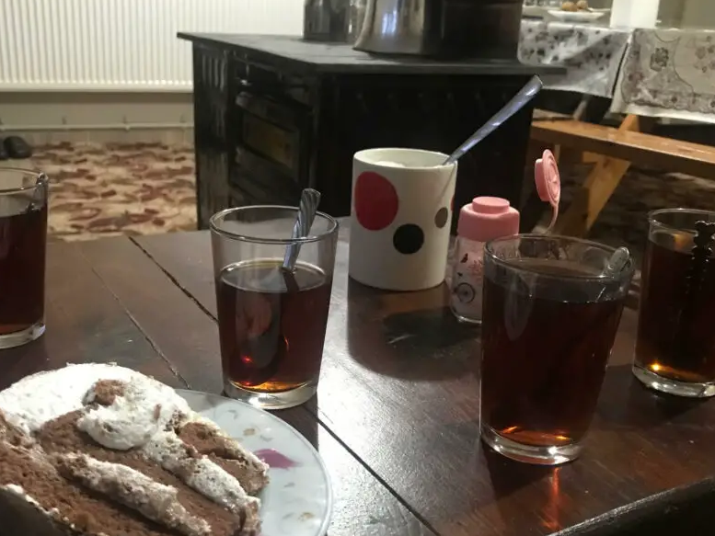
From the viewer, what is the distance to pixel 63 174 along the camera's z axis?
122 inches

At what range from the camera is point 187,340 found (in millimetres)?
663

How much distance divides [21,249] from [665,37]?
1.97 meters

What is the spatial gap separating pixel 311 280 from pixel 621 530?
0.26 m

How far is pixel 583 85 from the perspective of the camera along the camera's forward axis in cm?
237

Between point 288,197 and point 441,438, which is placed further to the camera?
point 288,197

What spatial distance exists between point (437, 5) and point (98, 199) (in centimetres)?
167

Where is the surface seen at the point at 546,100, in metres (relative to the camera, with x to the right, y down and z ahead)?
(0.74, -0.65, 3.11)

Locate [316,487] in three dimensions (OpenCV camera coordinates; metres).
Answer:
(-0.02, 0.12, 0.44)

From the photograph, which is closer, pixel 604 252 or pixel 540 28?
pixel 604 252

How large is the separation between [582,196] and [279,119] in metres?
1.18

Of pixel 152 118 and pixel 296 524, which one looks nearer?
pixel 296 524

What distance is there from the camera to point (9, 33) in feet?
10.9

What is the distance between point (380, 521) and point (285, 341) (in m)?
0.16

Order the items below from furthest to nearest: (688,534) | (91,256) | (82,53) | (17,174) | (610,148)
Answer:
(82,53) > (610,148) > (91,256) > (17,174) > (688,534)

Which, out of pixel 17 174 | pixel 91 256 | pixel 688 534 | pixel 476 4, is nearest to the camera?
pixel 688 534

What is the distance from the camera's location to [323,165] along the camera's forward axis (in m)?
1.40

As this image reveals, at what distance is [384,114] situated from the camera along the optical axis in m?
1.41

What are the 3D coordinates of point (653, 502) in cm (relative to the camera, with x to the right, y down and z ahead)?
(18, 14, 48)

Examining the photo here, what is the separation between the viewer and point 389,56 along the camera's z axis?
147 cm

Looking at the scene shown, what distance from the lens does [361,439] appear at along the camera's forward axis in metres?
0.52

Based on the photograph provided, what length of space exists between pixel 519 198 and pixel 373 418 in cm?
111

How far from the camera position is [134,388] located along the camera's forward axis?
443 mm
